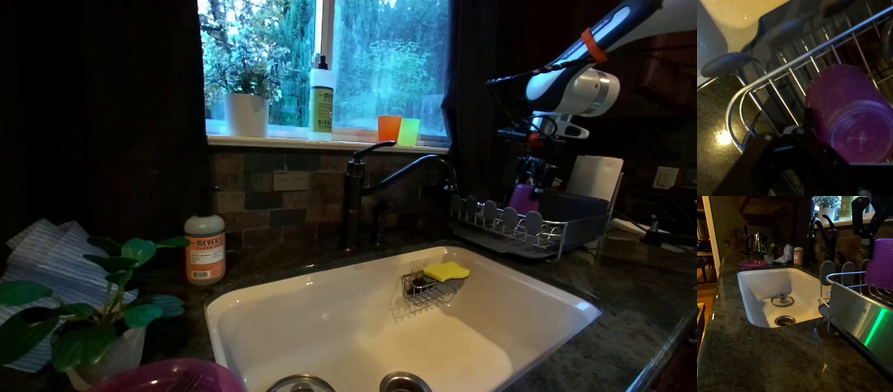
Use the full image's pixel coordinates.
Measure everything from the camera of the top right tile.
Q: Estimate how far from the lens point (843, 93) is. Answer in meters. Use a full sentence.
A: Point (843, 93) sits 0.146 meters from the camera.
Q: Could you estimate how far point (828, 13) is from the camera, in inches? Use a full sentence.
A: Point (828, 13) is at a depth of 7.8 inches.
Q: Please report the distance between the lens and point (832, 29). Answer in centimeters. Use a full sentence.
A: Relative to the camera, point (832, 29) sits at a depth of 26.9 centimeters.
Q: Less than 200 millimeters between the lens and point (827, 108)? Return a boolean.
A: true
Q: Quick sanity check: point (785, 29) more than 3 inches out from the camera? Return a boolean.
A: true
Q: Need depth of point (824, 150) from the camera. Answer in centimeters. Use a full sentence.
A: Along the camera's viewing axis, point (824, 150) is 9.5 centimeters out.
